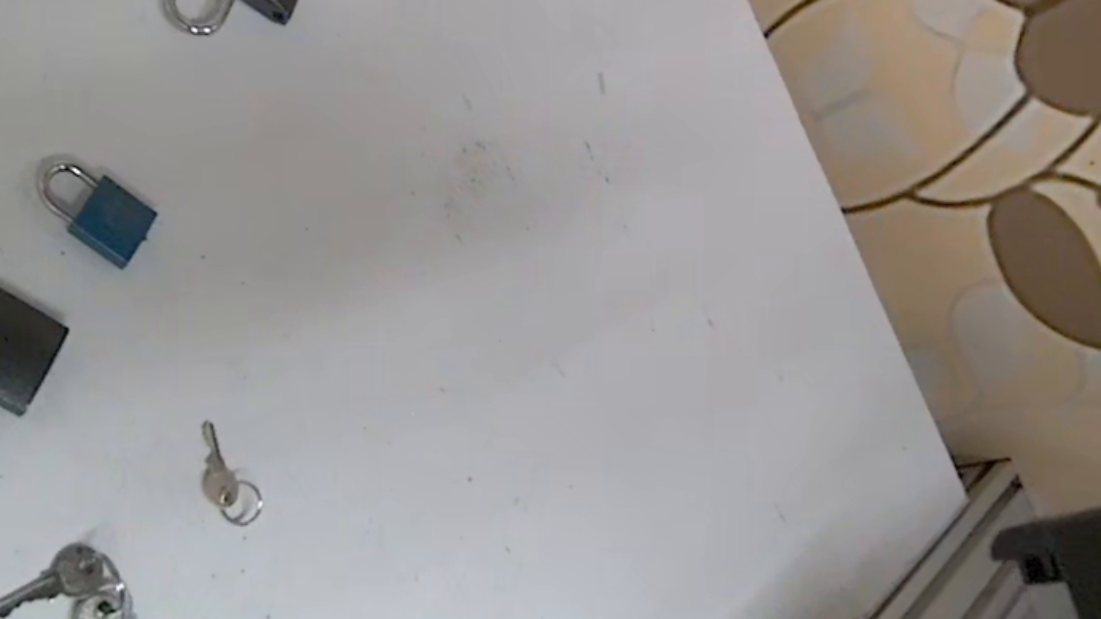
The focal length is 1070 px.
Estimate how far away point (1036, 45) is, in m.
0.652
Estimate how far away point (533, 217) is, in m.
0.530
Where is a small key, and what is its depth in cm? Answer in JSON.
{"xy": [75, 576], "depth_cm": 35.9}
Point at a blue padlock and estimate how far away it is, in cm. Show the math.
Position in the image: (107, 218)
Edge pixels: (41, 171), (142, 242)
Apparent size = sqrt((142 - 41)^2 + (242 - 171)^2) = 123 px
Physical size ≈ 4.5 cm
Depth = focal length * physical size / apparent size = 1070 * 4.5 / 123 = 39.1 cm
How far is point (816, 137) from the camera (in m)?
0.768
